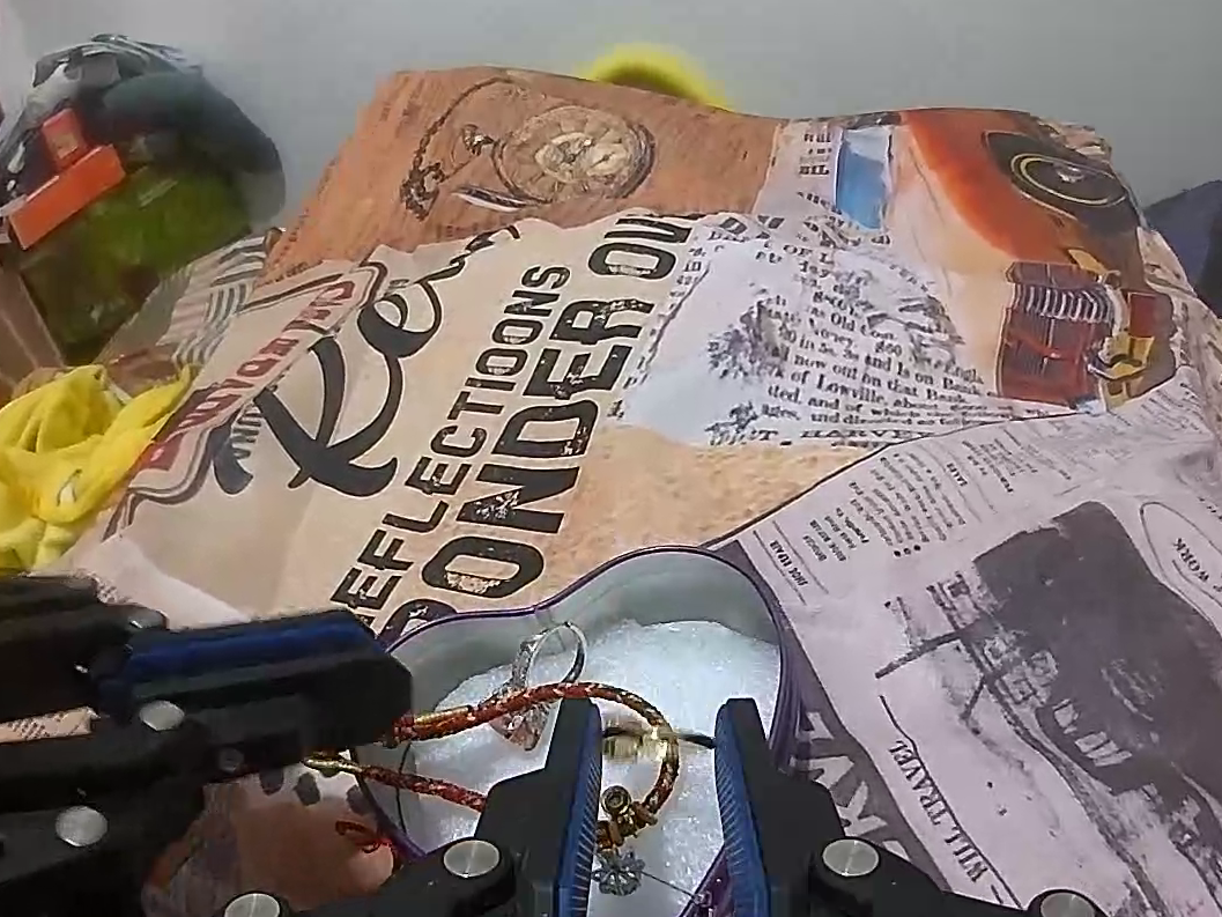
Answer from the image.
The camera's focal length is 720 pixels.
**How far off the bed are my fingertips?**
1.5 inches

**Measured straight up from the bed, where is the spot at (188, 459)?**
1.0 inches

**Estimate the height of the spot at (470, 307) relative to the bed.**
0.8 inches

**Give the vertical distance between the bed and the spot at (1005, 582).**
0.0 inches

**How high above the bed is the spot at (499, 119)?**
2.3 inches

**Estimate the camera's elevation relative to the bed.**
6.0 inches

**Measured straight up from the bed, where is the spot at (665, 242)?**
0.9 inches

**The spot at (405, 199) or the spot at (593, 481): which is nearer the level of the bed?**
the spot at (593, 481)

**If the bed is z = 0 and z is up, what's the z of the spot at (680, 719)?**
0.9 inches

